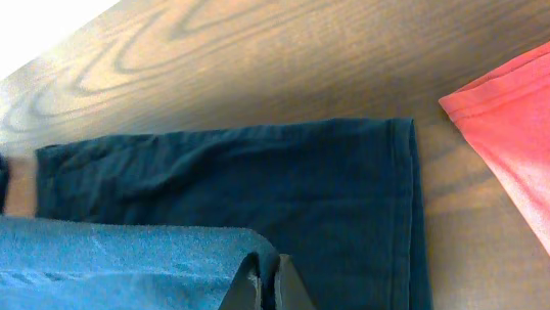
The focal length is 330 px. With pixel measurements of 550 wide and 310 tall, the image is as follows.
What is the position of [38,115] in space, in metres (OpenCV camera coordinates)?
(-0.366, -0.062, 0.500)

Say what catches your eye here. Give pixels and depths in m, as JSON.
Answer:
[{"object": "red cloth", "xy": [541, 151], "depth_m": 0.197}]

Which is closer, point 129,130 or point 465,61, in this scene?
point 465,61

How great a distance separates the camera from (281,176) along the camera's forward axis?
27.0 cm

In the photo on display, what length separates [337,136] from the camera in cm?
25.7

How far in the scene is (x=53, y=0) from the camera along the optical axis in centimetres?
44.4

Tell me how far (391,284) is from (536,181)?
10.6 cm

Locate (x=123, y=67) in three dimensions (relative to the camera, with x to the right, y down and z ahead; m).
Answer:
(-0.193, -0.112, 0.417)

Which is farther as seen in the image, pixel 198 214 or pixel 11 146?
pixel 11 146

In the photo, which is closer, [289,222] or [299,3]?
[289,222]

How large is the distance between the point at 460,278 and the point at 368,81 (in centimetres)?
15.1

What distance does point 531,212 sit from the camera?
19.7 centimetres

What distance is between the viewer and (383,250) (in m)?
0.223

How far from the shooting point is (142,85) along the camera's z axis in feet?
1.288

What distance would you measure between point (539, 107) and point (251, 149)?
0.654 ft

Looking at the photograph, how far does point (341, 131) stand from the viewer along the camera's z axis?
0.846 feet

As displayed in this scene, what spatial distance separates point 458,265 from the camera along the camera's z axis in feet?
0.689

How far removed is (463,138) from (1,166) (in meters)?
0.625
